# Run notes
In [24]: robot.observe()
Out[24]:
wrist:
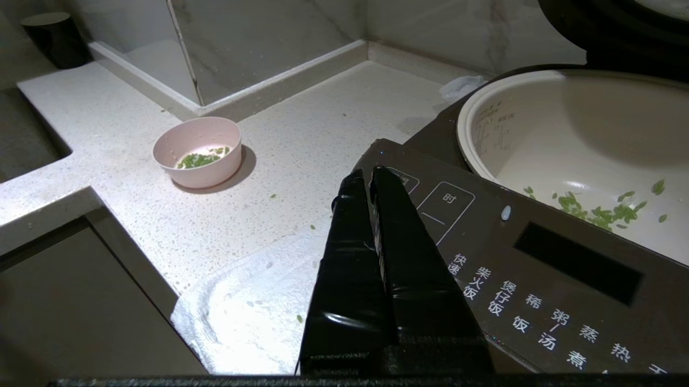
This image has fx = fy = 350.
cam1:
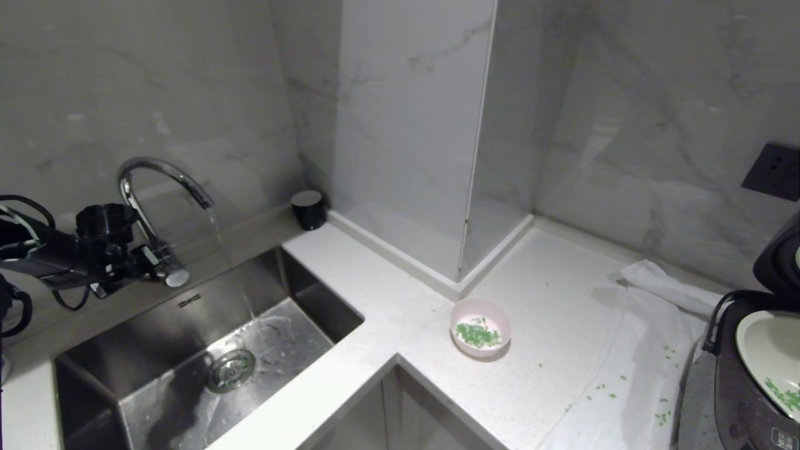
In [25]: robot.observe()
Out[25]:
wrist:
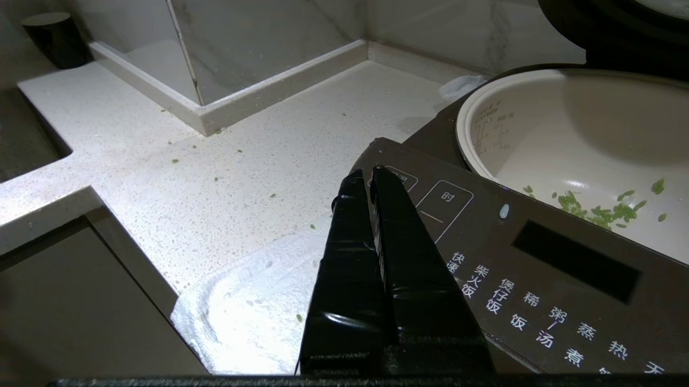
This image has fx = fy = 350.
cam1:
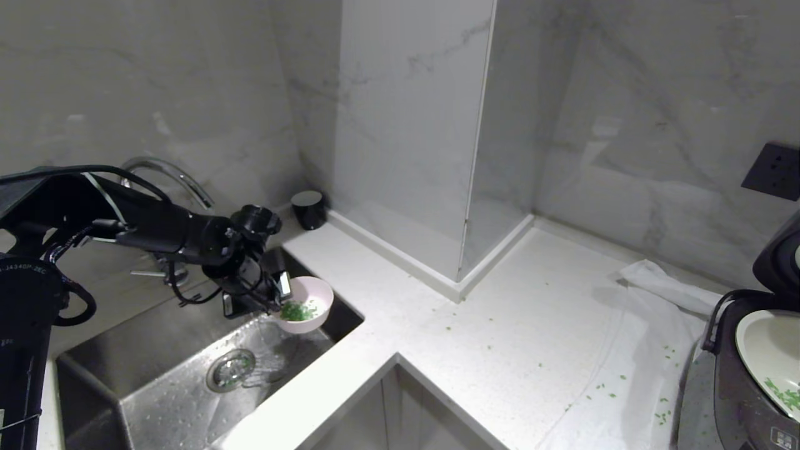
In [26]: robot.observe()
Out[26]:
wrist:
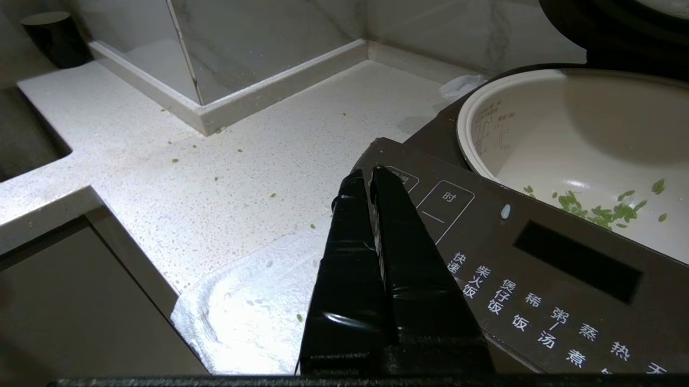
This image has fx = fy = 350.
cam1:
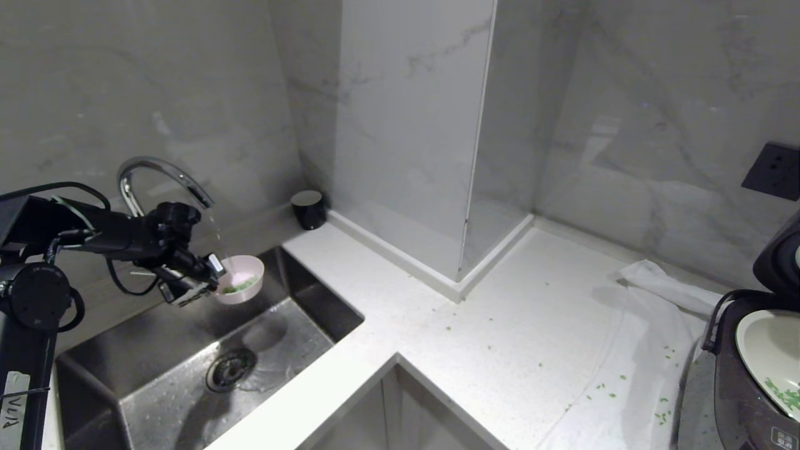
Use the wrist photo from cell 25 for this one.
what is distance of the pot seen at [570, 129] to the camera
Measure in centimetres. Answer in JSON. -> {"answer_cm": 34.2}
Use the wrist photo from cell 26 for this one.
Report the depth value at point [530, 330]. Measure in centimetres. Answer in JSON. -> {"answer_cm": 12.2}
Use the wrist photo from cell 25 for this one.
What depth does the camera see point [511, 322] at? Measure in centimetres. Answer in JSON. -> {"answer_cm": 12.5}
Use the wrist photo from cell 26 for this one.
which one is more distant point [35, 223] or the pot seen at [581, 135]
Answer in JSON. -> {"answer": "point [35, 223]"}
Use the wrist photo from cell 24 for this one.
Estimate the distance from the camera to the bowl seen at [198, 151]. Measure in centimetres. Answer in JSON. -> {"answer_cm": 52.1}
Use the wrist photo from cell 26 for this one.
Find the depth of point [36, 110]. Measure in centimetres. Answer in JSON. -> {"answer_cm": 68.8}
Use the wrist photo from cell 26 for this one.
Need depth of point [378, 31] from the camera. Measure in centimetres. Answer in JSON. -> {"answer_cm": 73.4}
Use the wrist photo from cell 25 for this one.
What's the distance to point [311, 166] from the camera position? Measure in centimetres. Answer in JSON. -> {"answer_cm": 49.6}
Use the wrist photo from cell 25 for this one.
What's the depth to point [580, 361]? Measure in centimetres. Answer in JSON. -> {"answer_cm": 11.4}
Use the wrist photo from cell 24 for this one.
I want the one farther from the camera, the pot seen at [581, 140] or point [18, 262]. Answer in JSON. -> {"answer": "point [18, 262]"}
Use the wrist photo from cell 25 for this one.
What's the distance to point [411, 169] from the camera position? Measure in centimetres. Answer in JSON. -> {"answer_cm": 18.1}
